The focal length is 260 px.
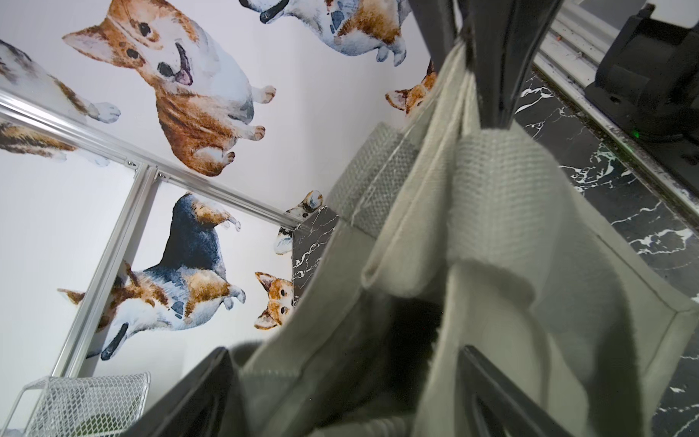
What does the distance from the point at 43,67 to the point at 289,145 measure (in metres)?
0.455

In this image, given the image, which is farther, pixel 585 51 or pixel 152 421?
pixel 585 51

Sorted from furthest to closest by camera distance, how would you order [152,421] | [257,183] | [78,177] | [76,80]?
[257,183]
[78,177]
[76,80]
[152,421]

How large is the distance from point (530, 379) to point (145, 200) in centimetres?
74.0

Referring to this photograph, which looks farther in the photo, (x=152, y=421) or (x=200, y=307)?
(x=200, y=307)

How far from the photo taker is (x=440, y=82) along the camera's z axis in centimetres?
10.1

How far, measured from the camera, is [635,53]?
0.250m

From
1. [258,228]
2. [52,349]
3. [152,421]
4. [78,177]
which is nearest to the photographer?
[152,421]

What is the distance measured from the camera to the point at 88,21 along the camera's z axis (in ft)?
1.362

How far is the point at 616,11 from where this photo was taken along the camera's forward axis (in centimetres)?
39.9

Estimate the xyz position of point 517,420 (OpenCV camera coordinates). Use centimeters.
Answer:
(4.4, 5.0, 6.9)

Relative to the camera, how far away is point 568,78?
422 millimetres

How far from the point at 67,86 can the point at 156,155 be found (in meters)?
0.181

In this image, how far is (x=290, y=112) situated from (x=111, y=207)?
427 millimetres

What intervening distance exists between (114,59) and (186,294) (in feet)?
1.482

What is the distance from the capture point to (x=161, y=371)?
0.480 metres

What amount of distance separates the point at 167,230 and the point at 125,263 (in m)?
0.109

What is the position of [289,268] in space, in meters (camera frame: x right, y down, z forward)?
(-0.192, 0.148, 0.810)

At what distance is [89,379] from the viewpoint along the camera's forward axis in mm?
332

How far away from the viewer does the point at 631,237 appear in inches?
12.24

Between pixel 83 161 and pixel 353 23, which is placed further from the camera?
pixel 83 161

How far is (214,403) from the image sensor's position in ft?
0.262

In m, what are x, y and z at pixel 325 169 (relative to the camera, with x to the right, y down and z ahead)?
(-0.070, -0.131, 0.733)
